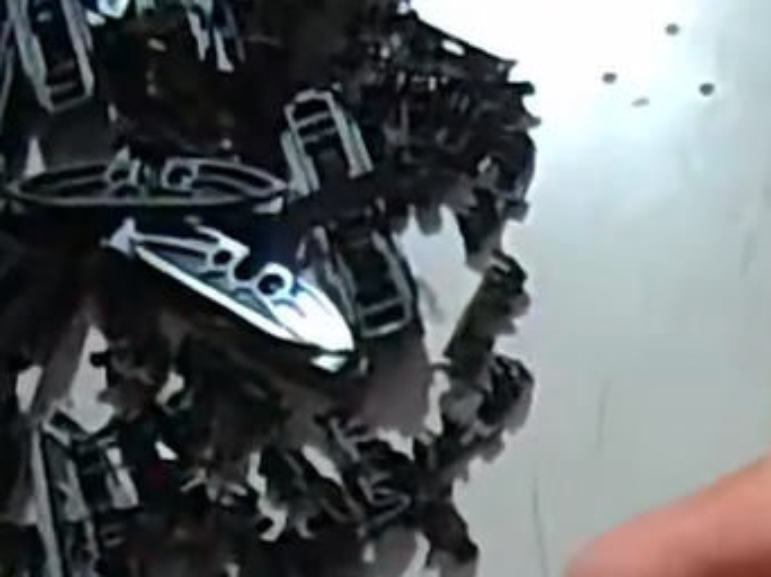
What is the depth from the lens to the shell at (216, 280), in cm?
37.7
